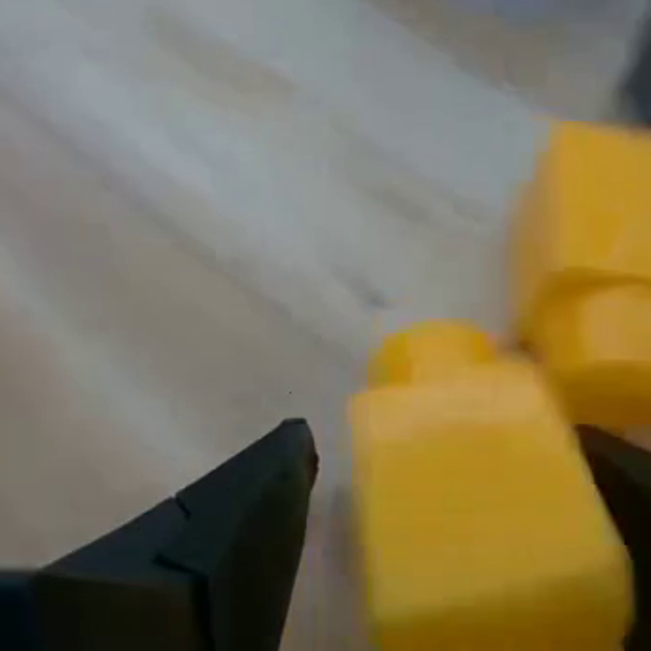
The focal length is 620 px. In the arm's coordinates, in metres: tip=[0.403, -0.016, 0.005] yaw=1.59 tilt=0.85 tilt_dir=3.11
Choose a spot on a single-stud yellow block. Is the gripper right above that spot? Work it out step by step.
Single-stud yellow block: at (492, 551)
Going straight down, the gripper lands at: (443, 447)
Error right in the image ≈ 0.002 m
Error up in the image ≈ -0.022 m
Image right, in the arm's axes = (cos(yaw), sin(yaw)) = (cos(1.59), sin(1.59)) = (-0.019, 1.000)
Image up, in the arm's axes = (-sin(yaw), cos(yaw)) = (-1.000, -0.019)
Move = error right · image right + error up · image up = 0.002 · (-0.019, 1.000) + (-0.022) · (-1.000, -0.019) = (0.022, 0.002) m
Target = tip + move = (0.403, -0.016) + (0.022, 0.002) = (0.425, -0.014) m
Distance to move = √(0.022² + 0.002²) = 0.022 m
Lined up (within 0.02 m)? 0.022 ≥ 0.02, so no
